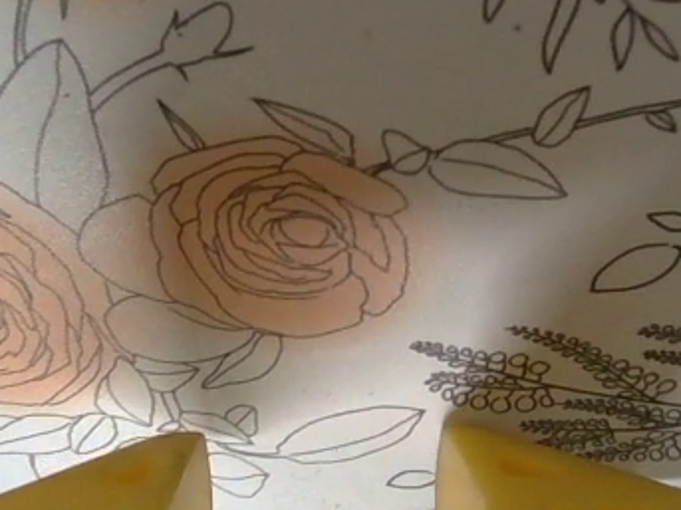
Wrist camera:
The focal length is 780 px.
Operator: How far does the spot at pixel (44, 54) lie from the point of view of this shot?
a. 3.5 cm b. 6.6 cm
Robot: b. 6.6 cm
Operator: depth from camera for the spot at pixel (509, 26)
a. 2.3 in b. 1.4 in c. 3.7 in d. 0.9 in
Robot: a. 2.3 in
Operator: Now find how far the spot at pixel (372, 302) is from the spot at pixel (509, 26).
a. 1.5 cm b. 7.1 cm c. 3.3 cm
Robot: c. 3.3 cm
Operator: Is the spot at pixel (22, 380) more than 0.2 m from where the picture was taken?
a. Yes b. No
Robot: b. No
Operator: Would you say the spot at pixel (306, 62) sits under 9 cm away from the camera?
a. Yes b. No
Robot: a. Yes
